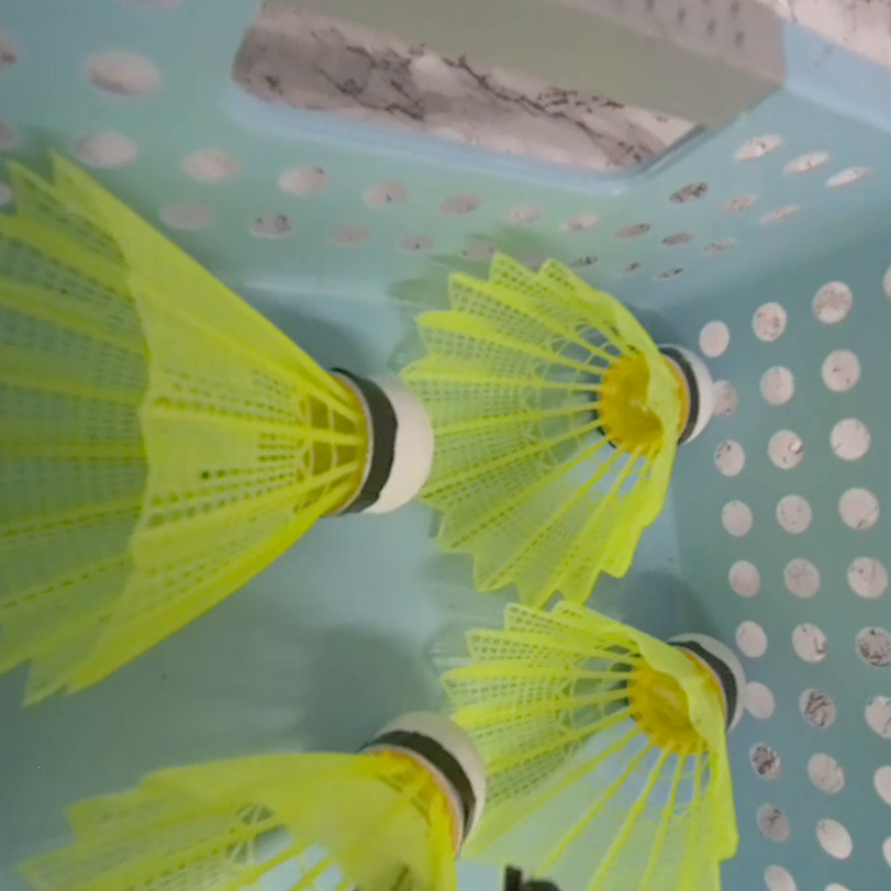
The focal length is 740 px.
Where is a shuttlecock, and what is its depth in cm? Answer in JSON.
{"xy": [151, 442], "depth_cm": 8.2}
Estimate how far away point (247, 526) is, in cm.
10.3
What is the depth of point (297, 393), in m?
0.110
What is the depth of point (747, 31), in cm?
11.0
